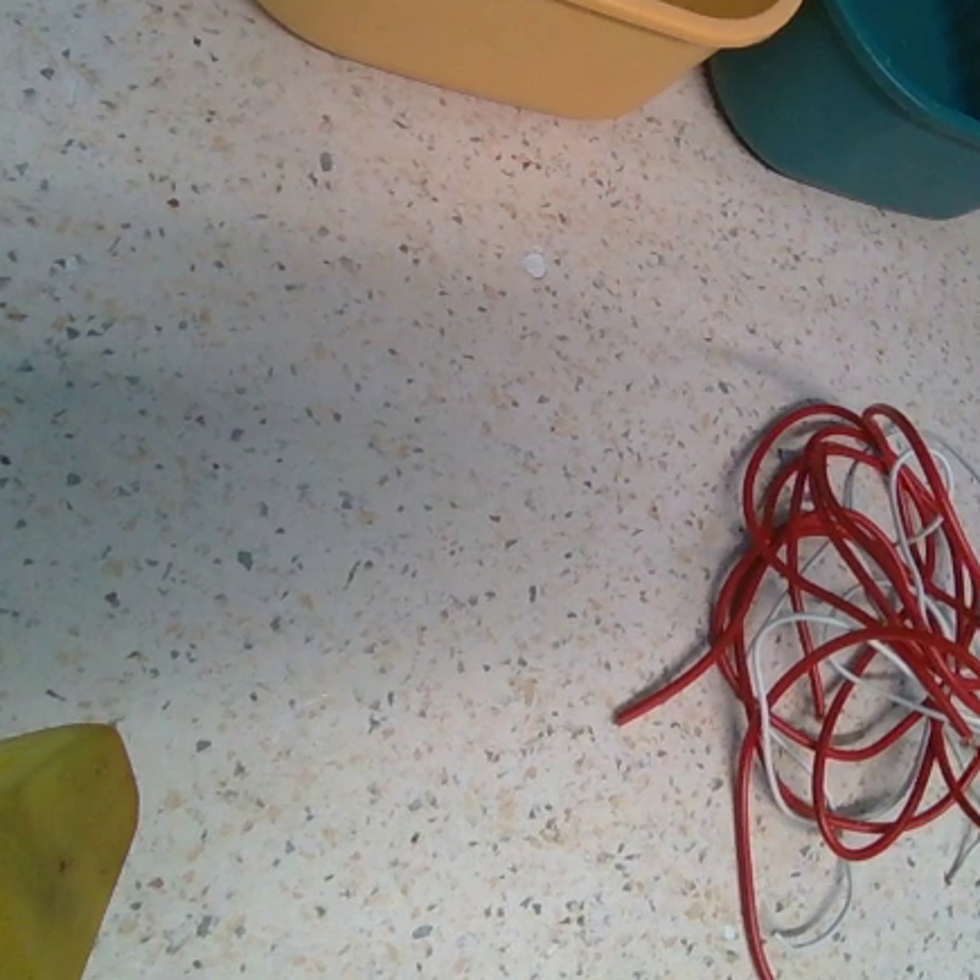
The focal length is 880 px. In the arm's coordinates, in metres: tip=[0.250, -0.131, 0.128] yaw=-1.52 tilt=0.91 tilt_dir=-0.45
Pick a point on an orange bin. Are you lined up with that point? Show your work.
Orange bin: at (566, 16)
Where the gripper would land if it went straight down: (283, 746)
Offset right in the picture: about 0.036 m
Offset up in the picture: about 0.166 m
Picture right, in the arm's axes = (cos(yaw), sin(yaw)) = (cos(-1.52), sin(-1.52)) = (0.051, -0.999)
Picture up, in the arm's axes = (-sin(yaw), cos(yaw)) = (0.999, 0.051)
Move = offset right * picture right + offset up * picture up = 0.036 * (0.051, -0.999) + 0.166 * (0.999, 0.051) = (0.168, -0.027) m
Goal = tip + move = (0.250, -0.131) + (0.168, -0.027) = (0.418, -0.158) m
Length of the move = sqrt(0.168^2 + (-0.027)^2) = 0.170 m
Lined up (within 0.02 m)? 0.170 >= 0.02, so no
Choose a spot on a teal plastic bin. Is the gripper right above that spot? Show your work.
Teal plastic bin: at (872, 95)
Where the gripper would land if it went straight down: (283, 746)
Offset right in the picture: about 0.141 m
Offset up in the picture: about 0.185 m
Picture right, in the arm's axes = (cos(yaw), sin(yaw)) = (cos(-1.52), sin(-1.52)) = (0.051, -0.999)
Picture up, in the arm's axes = (-sin(yaw), cos(yaw)) = (0.999, 0.051)
Move = offset right * picture right + offset up * picture up = 0.141 * (0.051, -0.999) + 0.185 * (0.999, 0.051) = (0.192, -0.131) m
Goal = tip + move = (0.250, -0.131) + (0.192, -0.131) = (0.442, -0.262) m
Length of the move = sqrt(0.192^2 + (-0.131)^2) = 0.232 m
Lined up (within 0.02 m)? 0.232 >= 0.02, so no
